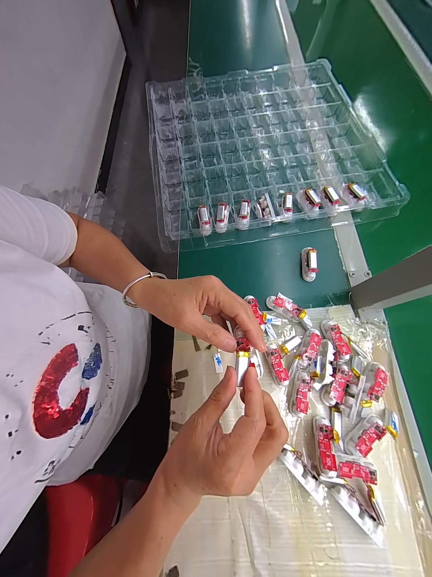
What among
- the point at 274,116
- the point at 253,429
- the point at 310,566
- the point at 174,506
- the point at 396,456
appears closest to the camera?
the point at 253,429

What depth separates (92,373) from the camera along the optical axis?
0.837 ft

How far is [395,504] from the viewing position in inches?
9.21

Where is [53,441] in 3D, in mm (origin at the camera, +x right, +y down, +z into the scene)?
(-173, 163, 203)

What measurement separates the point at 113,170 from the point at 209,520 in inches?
74.03

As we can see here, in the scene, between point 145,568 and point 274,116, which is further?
point 274,116

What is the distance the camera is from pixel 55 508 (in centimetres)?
46.0

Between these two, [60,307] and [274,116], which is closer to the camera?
[60,307]

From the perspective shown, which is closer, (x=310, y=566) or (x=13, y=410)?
(x=13, y=410)

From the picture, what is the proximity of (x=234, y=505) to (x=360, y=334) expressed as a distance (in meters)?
0.292

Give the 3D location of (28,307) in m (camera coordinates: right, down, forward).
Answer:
(-0.191, 0.019, 0.193)

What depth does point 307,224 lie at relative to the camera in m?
0.361

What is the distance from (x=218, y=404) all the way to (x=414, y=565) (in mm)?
307

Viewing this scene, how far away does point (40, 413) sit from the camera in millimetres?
194

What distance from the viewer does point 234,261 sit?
35.7cm

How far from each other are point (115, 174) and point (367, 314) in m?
1.792

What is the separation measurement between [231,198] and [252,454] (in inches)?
15.11

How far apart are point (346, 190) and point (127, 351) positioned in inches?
20.93

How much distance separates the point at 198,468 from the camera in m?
0.160

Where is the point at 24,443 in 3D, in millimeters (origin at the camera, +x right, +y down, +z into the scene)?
(-176, 142, 175)

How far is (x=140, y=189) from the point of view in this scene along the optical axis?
1.346 m

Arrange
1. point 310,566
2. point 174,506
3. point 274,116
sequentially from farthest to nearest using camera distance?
1. point 274,116
2. point 310,566
3. point 174,506

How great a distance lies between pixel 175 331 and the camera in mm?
309
